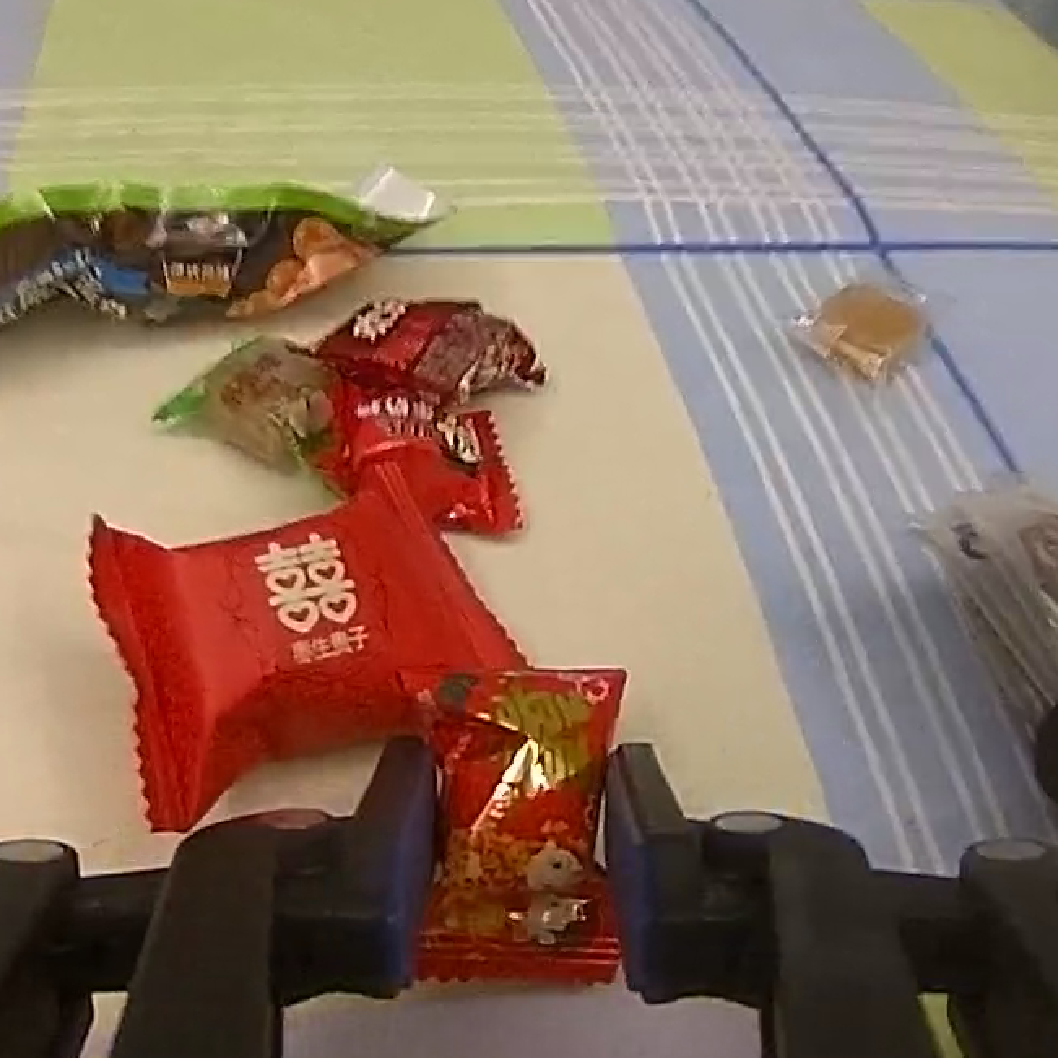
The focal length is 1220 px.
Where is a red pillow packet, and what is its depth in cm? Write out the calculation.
Pixel: (273, 644)
Endpoints: (131, 677), (475, 591)
Span in the image = sqrt((475 - 131)^2 + (677 - 591)^2) = 355 px
Actual span ≈ 5.3 cm
Depth = focal length * actual span / span in the image = 1220 * 5.3 / 355 = 18.2 cm
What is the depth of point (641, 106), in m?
0.34
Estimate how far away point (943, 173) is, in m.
0.35
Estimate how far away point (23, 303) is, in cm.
23.1
